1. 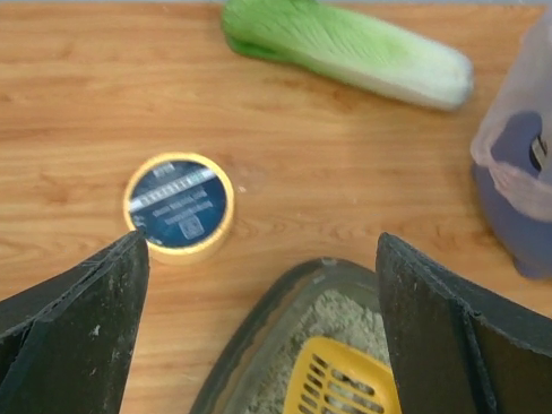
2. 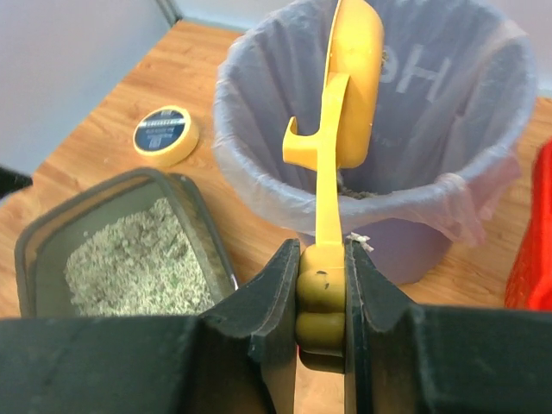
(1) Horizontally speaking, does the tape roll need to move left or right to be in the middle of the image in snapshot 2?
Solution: right
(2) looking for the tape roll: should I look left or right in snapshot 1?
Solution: left
